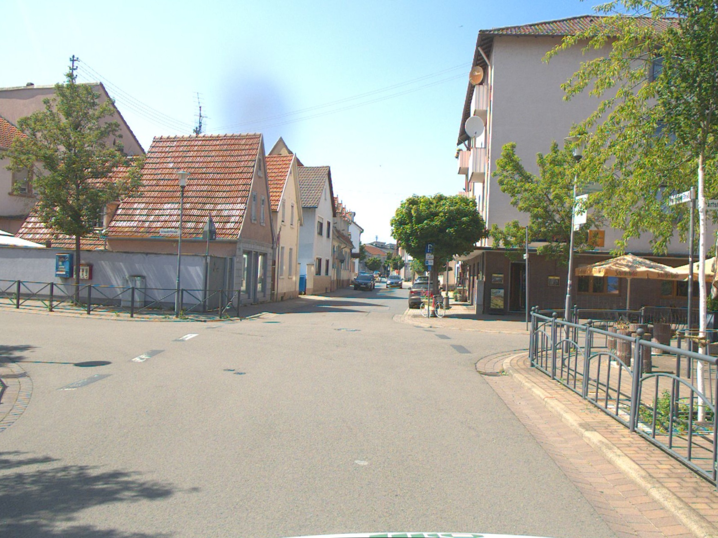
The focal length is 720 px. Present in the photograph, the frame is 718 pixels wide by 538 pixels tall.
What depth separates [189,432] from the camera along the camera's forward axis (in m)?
7.57

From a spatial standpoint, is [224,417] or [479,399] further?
[479,399]

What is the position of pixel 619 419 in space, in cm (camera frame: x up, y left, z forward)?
(-158, -286, 784)

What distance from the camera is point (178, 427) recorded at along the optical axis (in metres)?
7.80

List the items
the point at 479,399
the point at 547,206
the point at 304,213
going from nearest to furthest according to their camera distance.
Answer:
1. the point at 479,399
2. the point at 547,206
3. the point at 304,213

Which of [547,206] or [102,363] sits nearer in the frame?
[102,363]

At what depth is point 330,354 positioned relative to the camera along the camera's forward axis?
14602mm

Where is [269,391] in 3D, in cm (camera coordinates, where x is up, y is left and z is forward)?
(-162, 125, 1014)

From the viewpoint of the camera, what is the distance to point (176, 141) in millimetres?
35512

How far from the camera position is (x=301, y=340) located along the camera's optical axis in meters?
17.1

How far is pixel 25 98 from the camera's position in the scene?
4371cm

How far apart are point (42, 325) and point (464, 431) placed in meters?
16.1

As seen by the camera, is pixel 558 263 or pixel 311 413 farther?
pixel 558 263

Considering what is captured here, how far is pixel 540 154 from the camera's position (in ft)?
107

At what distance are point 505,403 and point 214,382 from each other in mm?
4379

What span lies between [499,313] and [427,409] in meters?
24.0

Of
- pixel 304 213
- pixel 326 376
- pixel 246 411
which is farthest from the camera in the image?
pixel 304 213

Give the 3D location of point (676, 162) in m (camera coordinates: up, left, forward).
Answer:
(2.03, -6.36, 14.28)

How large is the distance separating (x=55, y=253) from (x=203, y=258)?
21.5 ft

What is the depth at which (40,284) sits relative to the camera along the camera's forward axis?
28.9 metres

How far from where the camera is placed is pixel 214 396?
32.1 ft

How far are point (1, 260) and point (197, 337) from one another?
640 inches

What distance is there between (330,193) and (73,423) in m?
49.5
